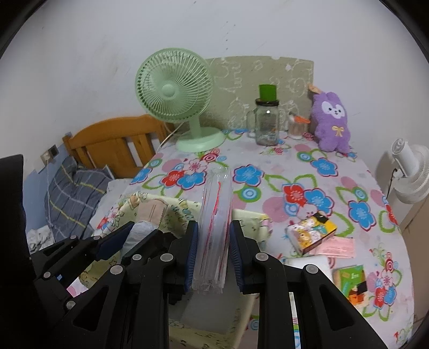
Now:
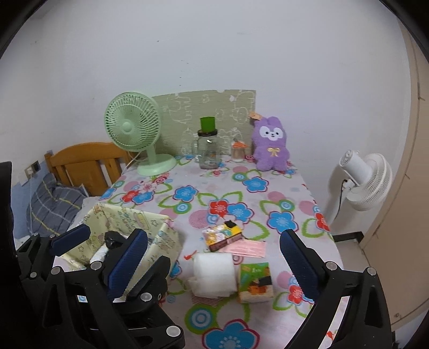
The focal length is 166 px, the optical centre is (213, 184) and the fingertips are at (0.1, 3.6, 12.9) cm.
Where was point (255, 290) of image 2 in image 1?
[354, 299]
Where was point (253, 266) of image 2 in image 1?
[351, 272]
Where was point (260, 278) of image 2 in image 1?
[358, 285]
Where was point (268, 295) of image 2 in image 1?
[365, 304]
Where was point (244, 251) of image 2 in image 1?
[337, 251]
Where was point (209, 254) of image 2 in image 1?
[305, 260]
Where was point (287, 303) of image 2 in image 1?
[373, 308]
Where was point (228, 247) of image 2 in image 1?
[320, 248]
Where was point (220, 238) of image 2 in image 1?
[316, 238]
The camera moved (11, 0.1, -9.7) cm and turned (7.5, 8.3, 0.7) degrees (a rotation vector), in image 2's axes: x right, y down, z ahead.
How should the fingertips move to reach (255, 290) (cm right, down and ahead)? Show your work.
Same point in image 1: (354, 299)
Lens distortion: too large to triangulate
Depth by eye: about 21.9 cm
Right of the camera: about 6.8 cm
Down from the camera: about 16.9 cm
From the fingertips = (right, down, depth) - fingertips = (6.8, 16.9, 21.9) - (0.1, 3.6, 12.9) = (6.7, 13.3, 9.0) cm
If I closed now, would that point be between the fingertips? no
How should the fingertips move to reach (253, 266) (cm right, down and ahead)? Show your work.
Same point in image 1: (351, 272)
Lens distortion: too large to triangulate
Depth by eye: about 25.4 cm
Right of the camera: about 6.9 cm
Down from the camera: about 14.3 cm
From the fingertips = (right, down, depth) - fingertips = (6.9, 14.3, 25.4) - (0.1, 3.6, 12.9) = (6.8, 10.7, 12.5) cm
If I closed now, would that point be between the fingertips? no
